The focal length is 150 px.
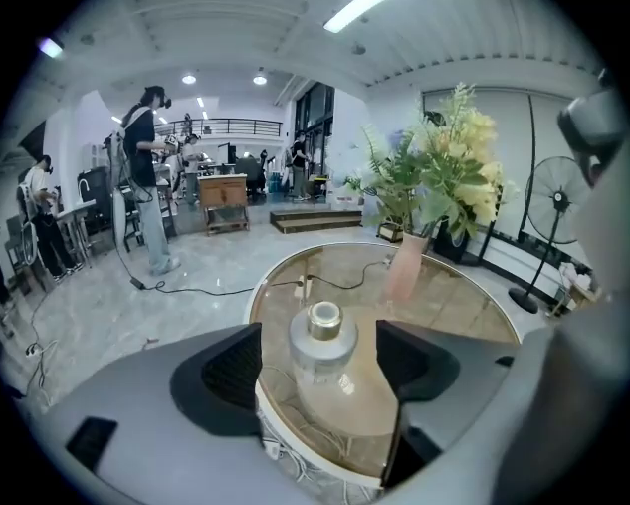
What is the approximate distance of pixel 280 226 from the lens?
79.94 inches

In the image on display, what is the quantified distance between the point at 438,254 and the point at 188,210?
3.57 metres

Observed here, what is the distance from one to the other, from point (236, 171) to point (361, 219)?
2327 mm

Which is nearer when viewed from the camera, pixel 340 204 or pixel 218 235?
pixel 218 235

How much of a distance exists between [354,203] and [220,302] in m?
2.84

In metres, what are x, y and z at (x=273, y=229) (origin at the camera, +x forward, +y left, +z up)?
(2.102, 0.599, 0.328)

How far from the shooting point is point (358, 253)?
1.692 ft

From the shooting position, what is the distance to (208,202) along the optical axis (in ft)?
5.17

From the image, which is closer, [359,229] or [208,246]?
[208,246]

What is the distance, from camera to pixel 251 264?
1.23 metres

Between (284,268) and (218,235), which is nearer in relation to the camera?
(284,268)

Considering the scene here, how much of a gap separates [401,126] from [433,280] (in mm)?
2911

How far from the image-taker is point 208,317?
68.2 cm

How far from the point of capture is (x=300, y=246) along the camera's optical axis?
5.320 ft

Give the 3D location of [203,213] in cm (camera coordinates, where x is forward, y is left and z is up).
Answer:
(185.2, 160.6, 55.6)

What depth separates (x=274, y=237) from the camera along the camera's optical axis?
181.7cm

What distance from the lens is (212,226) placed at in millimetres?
1779

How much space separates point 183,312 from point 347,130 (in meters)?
4.22

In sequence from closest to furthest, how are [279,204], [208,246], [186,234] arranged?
[208,246], [186,234], [279,204]

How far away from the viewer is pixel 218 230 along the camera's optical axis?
192.1cm

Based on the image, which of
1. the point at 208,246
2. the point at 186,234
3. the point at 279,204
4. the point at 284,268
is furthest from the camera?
the point at 279,204

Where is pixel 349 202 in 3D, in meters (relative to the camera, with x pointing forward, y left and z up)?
(2.853, -0.688, 0.989)

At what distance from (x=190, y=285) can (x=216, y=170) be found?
2.39 m
